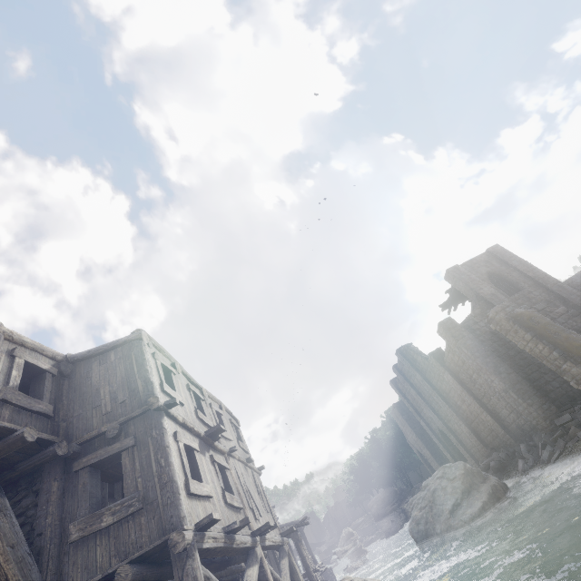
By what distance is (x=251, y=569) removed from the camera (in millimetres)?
7414

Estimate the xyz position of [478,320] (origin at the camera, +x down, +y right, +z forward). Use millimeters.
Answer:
(2369, 15127, 23328)

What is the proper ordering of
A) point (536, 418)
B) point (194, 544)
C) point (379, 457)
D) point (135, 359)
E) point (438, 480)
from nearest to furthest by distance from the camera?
point (194, 544), point (135, 359), point (536, 418), point (438, 480), point (379, 457)

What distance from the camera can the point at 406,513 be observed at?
43.8 m

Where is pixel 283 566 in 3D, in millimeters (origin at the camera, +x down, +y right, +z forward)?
(9966, -246, 10508)

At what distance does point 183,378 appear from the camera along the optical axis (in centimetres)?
1087

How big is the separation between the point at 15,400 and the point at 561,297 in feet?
106

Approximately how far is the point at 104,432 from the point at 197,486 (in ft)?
8.27

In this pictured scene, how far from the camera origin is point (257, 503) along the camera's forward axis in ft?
36.6

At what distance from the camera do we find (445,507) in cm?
1812

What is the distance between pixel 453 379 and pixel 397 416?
22641 mm

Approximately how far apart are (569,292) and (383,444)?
41.4 meters

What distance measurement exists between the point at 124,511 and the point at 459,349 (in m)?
23.5

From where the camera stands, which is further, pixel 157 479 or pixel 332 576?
pixel 332 576

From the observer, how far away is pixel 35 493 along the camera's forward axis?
20.0ft

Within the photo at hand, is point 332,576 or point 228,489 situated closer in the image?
point 228,489

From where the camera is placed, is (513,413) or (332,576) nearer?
(513,413)

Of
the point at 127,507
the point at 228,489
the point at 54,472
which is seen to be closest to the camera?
the point at 127,507

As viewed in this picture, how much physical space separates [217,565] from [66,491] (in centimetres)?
461

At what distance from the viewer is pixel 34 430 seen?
5832 millimetres

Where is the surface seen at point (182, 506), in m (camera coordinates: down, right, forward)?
(4.24, -2.11, 5.71)

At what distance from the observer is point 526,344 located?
56.3 ft

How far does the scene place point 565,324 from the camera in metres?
17.1
